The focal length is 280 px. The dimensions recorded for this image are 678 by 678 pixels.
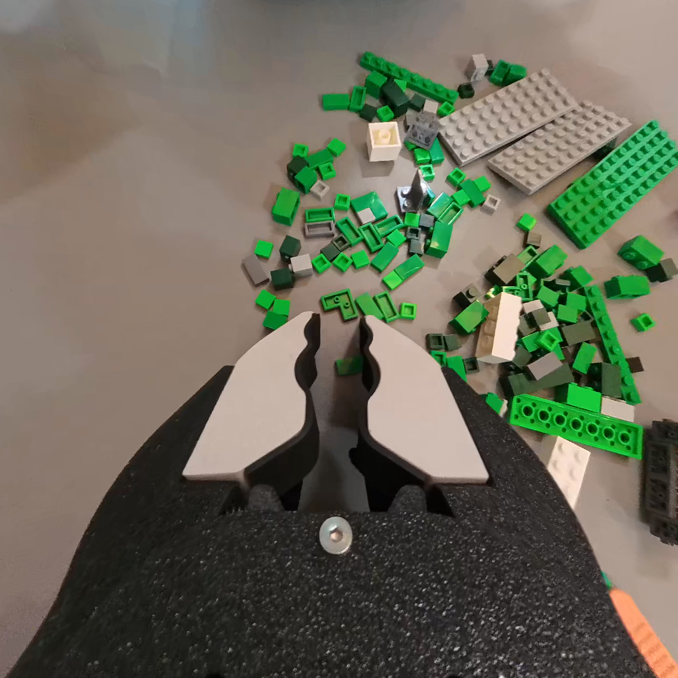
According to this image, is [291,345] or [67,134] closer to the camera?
[291,345]

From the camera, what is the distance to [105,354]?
138 mm

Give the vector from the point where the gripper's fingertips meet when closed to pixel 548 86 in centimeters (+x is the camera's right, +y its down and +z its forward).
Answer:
(12.7, -14.4, 3.0)

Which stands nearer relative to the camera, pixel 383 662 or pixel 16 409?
pixel 383 662

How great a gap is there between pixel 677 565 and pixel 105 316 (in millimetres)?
297

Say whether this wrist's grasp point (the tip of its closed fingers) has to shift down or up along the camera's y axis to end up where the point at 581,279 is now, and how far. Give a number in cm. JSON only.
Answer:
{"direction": "up", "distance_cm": 2.1}

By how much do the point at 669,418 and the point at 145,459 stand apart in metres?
0.228

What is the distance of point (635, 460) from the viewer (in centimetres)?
14.0

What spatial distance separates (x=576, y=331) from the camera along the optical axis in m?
0.144

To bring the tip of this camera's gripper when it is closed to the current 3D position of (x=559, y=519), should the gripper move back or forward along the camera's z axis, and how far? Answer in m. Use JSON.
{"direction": "back", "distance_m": 0.088}

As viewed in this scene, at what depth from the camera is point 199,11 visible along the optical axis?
0.594ft

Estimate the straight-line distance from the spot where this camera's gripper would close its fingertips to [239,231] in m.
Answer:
0.074

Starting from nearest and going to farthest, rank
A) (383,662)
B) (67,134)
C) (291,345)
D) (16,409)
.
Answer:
(383,662) → (291,345) → (16,409) → (67,134)

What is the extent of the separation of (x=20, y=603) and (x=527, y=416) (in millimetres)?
235

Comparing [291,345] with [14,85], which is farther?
[14,85]

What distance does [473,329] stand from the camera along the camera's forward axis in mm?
144

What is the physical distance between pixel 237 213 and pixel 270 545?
0.512 ft

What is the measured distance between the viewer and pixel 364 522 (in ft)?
0.167

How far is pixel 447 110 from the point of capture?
175 mm

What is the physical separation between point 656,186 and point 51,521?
1.193 ft

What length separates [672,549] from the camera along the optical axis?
0.437 ft

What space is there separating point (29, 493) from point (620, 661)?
196mm

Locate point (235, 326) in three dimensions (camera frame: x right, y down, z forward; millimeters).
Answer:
(-52, -7, 144)

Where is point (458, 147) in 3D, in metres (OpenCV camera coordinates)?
(0.069, -0.111, 0.165)

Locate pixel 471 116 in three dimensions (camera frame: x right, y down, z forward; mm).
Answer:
(79, -133, 170)

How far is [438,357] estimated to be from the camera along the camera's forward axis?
14.5 centimetres

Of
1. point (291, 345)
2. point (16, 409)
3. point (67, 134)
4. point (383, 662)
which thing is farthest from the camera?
point (67, 134)
